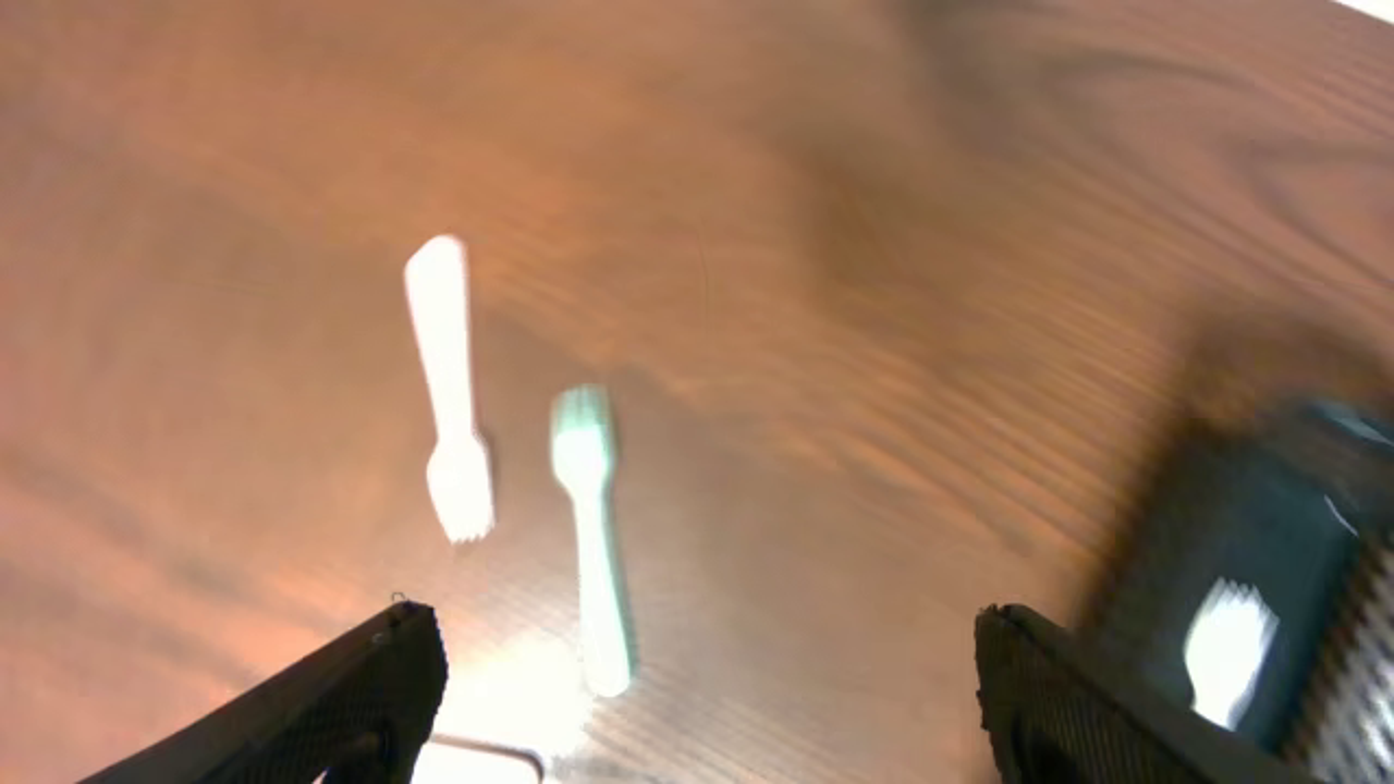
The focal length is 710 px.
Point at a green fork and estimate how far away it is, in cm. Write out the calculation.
Pixel: (589, 554)
Endpoints: (578, 386), (606, 696)
Size in the image = √((606 − 578)² + (696 − 386)²) = 311 px
Physical size ≈ 16.3 cm
Depth = focal length × physical size ÷ size in the image = 710 × 16.3 ÷ 311 = 37.2 cm
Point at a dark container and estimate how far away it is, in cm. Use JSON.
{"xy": [1264, 569], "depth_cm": 35.3}
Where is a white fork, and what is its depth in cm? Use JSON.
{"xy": [445, 382], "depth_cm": 38.5}
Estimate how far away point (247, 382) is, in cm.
38.9
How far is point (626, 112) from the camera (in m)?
0.397
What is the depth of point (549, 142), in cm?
39.6
